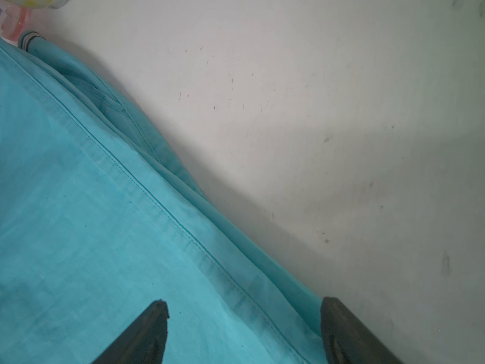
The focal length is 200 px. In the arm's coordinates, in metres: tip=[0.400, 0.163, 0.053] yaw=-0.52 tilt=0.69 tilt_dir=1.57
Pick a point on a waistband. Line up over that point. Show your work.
Waistband: at (28, 38)
Going straight down, the gripper lands at: (259, 278)
Error right in the image ≈ -0.226 m
Error up in the image ≈ 0.204 m
Image right, in the arm's axes = (cos(yaw), sin(yaw)) = (cos(-0.52), sin(-0.52)) = (0.868, -0.497)
Image up, in the arm's axes = (-sin(yaw), cos(yaw)) = (0.497, 0.868)
Move = error right × image right + error up × image up = -0.226 × (0.868, -0.497) + 0.204 × (0.497, 0.868) = (-0.095, 0.289) m
New position = tip + move = (0.400, 0.163) + (-0.095, 0.289) = (0.305, 0.452) m
Length of the move = √((-0.095)² + 0.289²) = 0.304 m
Lined up before the move (within 0.02 m)? 0.304 ≥ 0.02, so no
